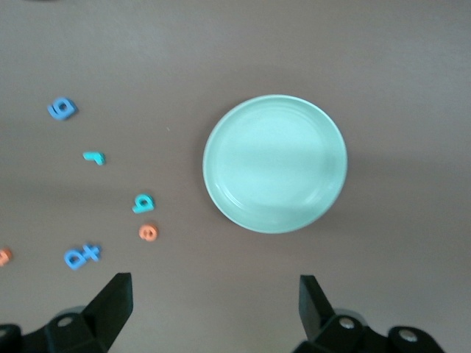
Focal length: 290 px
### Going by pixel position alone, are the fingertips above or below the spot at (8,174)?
The fingertips appear below the spot at (8,174) in the image.

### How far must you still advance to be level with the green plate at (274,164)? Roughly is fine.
10 in or so.

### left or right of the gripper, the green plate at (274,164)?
It's right for the green plate at (274,164).

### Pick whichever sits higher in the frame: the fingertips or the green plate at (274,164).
The green plate at (274,164) is higher in the frame.

